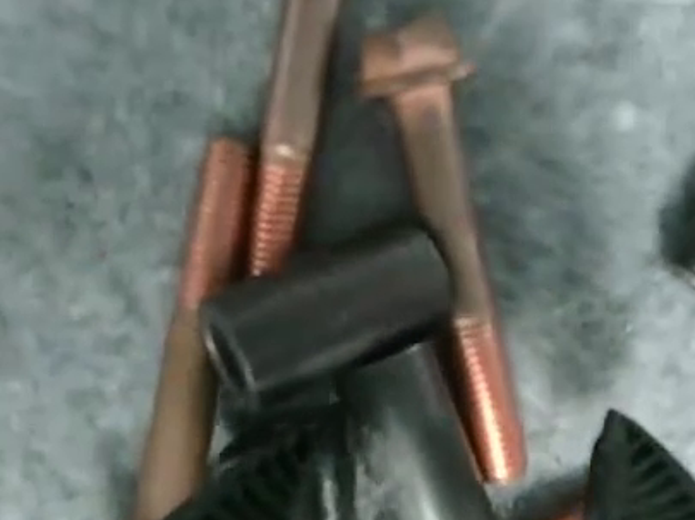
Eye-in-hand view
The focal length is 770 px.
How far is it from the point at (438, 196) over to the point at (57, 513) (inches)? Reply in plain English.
The Euclidean distance from the point at (438, 196) to the point at (57, 513) measures 3.1 inches.
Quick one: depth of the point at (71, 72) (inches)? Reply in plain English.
The distance from the camera to the point at (71, 72) is 4.7 inches.
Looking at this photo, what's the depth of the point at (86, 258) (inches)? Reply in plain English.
The point at (86, 258) appears at a camera distance of 4.8 inches.
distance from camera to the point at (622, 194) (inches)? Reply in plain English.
The point at (622, 194) sits 4.8 inches from the camera.
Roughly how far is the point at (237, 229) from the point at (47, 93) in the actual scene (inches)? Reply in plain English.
As the crow flies, the point at (237, 229) to the point at (47, 93) is 1.4 inches.
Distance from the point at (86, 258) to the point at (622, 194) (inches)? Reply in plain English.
The point at (622, 194) and the point at (86, 258) sit about 3.3 inches from each other.
